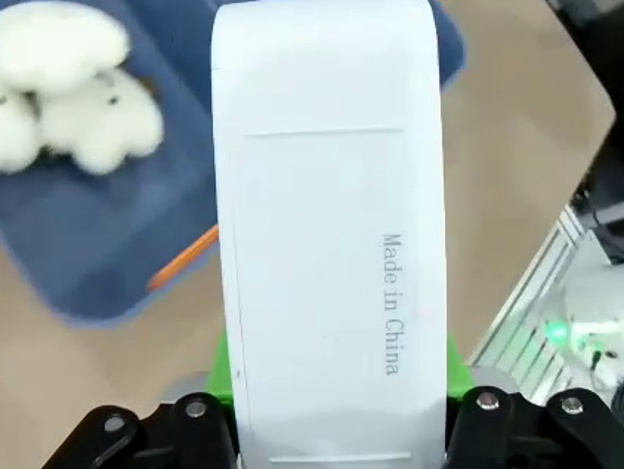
pixel <157, 466> distance from lens (millimetres)	102
farther object (pixel <213, 215> | pixel <303, 317>)	pixel <213, 215>
range pixel <392, 400> to pixel <157, 466> (millimetres)	51
pixel <314, 129> depth estimate (millimetres)	100
spatial distance pixel <314, 129> to pixel <255, 46> (millimetres)	20
